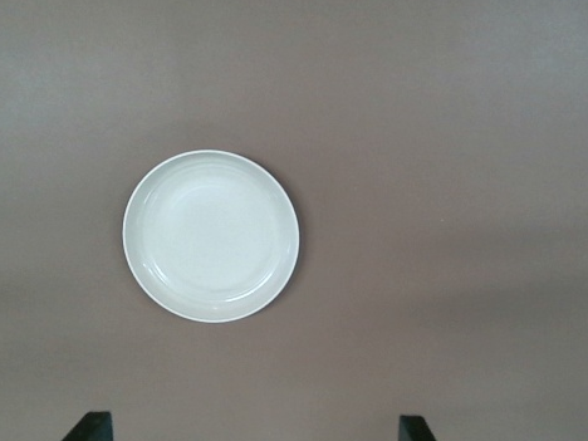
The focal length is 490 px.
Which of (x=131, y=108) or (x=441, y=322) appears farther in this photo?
(x=441, y=322)

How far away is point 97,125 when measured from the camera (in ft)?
1.804

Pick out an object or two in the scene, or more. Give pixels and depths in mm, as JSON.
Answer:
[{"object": "beige plate", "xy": [211, 236], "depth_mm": 565}]

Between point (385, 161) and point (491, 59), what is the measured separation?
157 mm

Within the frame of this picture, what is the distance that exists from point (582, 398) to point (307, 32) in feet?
1.837

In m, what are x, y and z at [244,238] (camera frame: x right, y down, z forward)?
(-0.058, 0.021, 0.565)

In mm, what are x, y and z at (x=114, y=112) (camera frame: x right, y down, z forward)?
(-200, -120, 547)

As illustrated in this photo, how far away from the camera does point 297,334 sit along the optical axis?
59.0 cm

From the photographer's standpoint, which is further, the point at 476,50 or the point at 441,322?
the point at 441,322

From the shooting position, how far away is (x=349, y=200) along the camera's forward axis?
0.563m

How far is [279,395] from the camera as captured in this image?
0.603 m

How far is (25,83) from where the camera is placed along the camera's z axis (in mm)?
542

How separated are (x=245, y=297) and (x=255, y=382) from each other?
11.7 cm

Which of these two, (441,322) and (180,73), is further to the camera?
(441,322)

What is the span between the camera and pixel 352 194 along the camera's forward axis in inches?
22.13

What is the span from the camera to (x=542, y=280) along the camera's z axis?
0.578m

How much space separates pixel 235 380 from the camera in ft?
1.970

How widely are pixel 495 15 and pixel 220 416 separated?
56.9 centimetres
